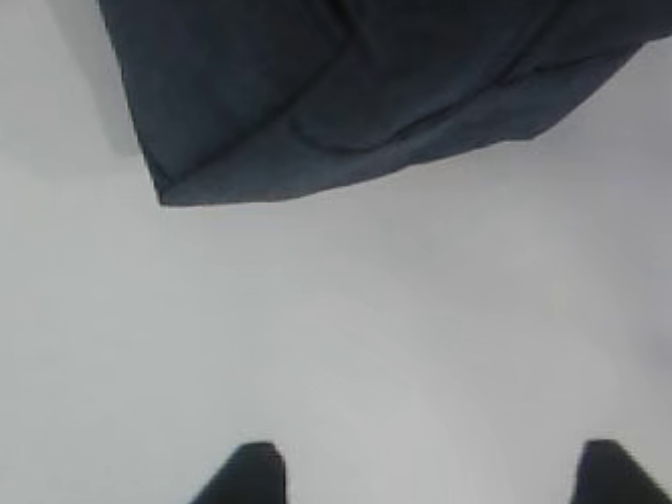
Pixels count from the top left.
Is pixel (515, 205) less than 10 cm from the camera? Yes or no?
no

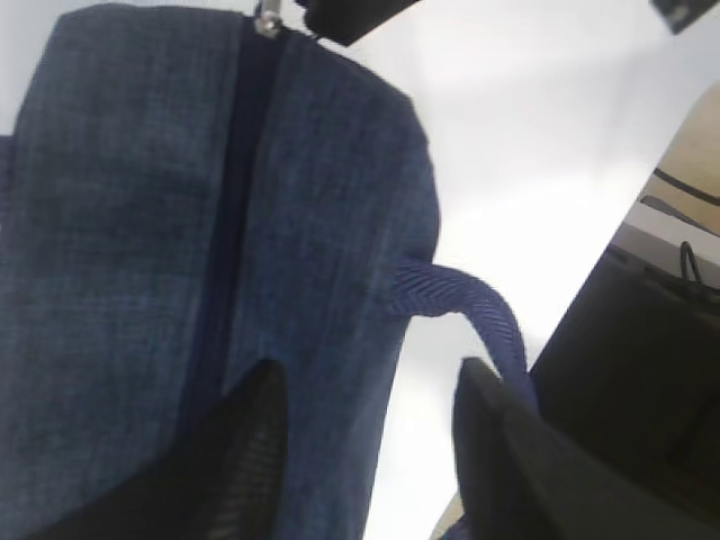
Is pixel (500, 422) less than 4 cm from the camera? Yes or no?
no

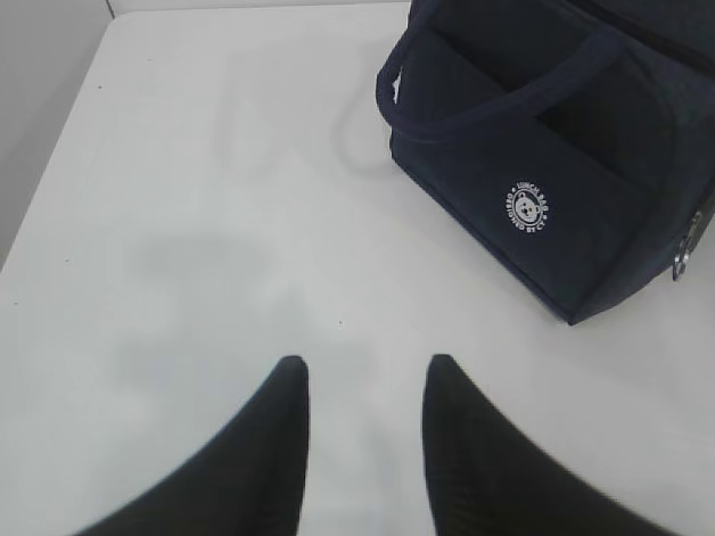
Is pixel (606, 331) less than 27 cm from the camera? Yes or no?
no

